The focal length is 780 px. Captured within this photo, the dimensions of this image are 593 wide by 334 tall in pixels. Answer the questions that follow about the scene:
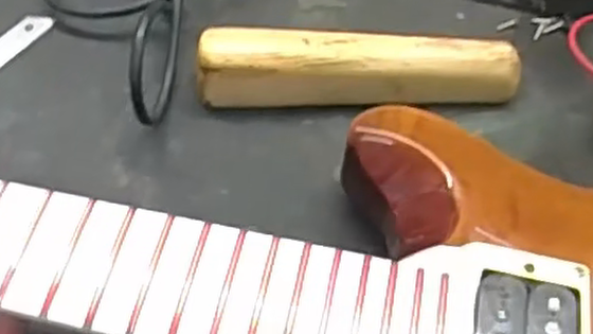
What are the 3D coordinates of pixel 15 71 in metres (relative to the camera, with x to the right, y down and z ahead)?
(-0.161, -0.054, 0.442)

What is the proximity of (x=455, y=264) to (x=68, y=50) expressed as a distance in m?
0.27

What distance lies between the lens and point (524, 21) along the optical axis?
0.48 metres

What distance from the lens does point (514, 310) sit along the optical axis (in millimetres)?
291

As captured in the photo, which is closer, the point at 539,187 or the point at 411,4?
the point at 539,187

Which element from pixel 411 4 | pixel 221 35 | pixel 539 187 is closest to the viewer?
pixel 539 187

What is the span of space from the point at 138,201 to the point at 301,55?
0.370 feet

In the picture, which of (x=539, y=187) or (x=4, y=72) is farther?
(x=4, y=72)

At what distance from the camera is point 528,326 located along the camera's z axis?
11.35 inches

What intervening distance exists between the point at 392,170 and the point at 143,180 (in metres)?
0.13

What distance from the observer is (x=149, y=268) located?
0.38 m

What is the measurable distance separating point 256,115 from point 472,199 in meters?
0.14

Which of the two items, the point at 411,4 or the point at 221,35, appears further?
the point at 411,4

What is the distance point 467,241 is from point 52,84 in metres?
0.25

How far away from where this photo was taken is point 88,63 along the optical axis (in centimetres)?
44.4

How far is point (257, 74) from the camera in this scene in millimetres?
411

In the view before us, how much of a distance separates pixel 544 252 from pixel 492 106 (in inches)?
5.51

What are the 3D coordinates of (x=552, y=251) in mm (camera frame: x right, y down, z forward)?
(102, 34, 317)

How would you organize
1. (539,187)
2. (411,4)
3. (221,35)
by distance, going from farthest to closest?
(411,4) → (221,35) → (539,187)

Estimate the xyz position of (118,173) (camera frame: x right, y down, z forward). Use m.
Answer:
(-0.092, 0.003, 0.397)

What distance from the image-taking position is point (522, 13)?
1.573ft

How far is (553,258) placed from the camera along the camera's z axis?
1.015 feet

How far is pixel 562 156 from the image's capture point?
41.9cm
